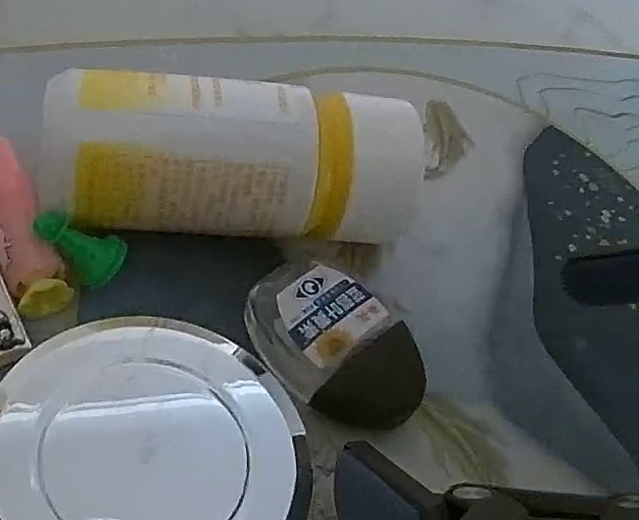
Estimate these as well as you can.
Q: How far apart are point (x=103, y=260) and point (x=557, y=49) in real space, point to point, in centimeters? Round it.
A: Looks like 26 centimeters.
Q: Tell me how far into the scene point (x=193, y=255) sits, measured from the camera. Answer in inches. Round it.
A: Roughly 8 inches.
